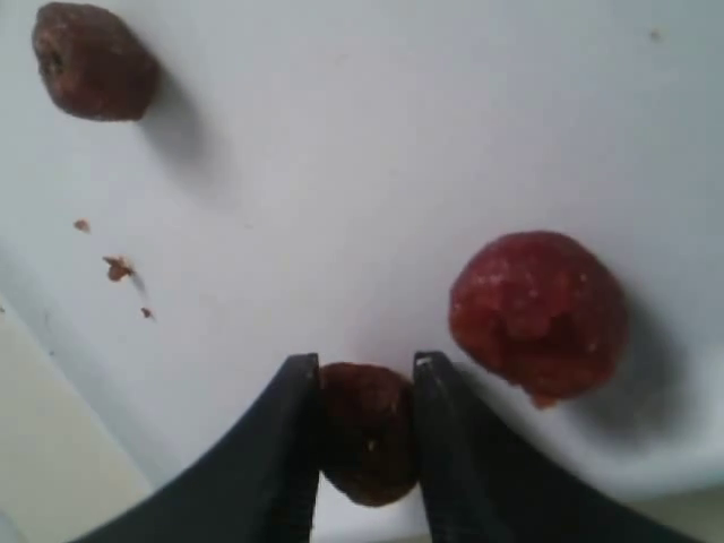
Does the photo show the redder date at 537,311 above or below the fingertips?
above
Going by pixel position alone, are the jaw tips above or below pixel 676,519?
above
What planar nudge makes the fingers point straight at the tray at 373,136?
right: 0.1cm and up: 5.3cm
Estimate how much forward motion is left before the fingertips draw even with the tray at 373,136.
1.1cm
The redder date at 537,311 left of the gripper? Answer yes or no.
no
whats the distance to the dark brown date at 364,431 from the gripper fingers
1.4cm
